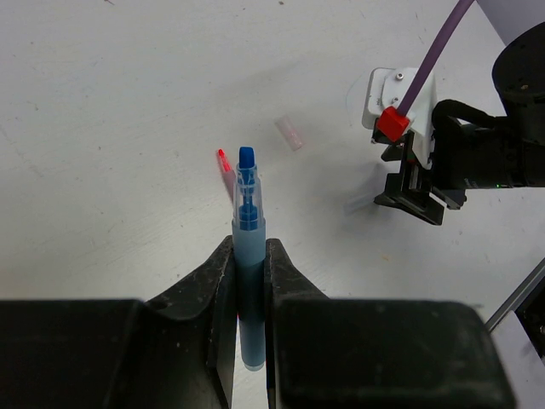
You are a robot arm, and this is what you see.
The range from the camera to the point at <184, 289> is 8.7 centimetres.
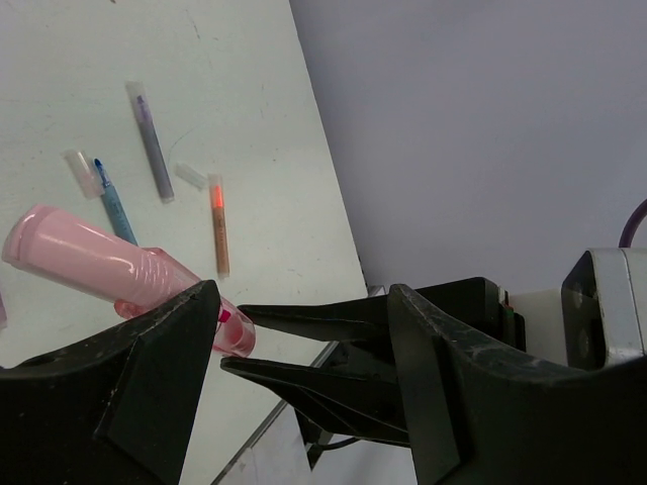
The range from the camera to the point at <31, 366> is 7.2 centimetres.
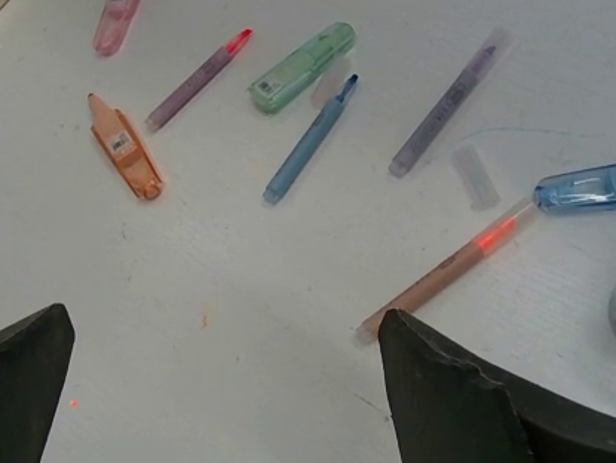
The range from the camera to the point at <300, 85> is 40.3 centimetres.
